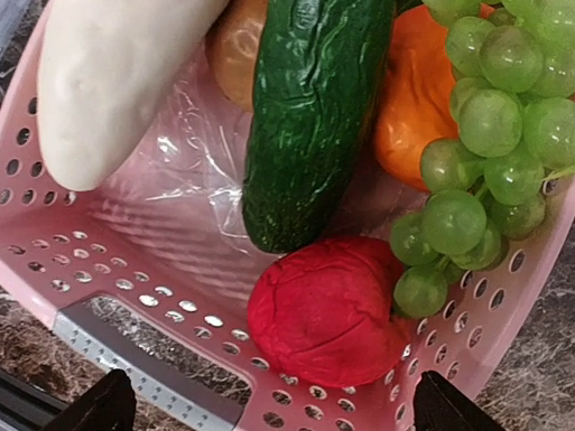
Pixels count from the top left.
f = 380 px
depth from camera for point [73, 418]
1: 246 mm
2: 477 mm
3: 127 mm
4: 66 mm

4: 66 mm

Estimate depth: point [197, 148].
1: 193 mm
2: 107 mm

1: 193 mm

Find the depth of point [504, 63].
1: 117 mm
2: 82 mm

2: 82 mm

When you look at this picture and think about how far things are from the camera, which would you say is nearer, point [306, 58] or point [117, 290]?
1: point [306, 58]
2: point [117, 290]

1: point [306, 58]

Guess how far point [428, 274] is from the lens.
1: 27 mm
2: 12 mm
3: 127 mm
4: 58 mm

3: 127 mm

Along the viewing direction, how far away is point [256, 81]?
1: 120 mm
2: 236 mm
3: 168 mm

1: 120 mm

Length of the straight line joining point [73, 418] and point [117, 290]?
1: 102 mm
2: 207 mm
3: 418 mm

1: 102 mm

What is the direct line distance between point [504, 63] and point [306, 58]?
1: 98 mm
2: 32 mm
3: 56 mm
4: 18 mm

3: 56 mm

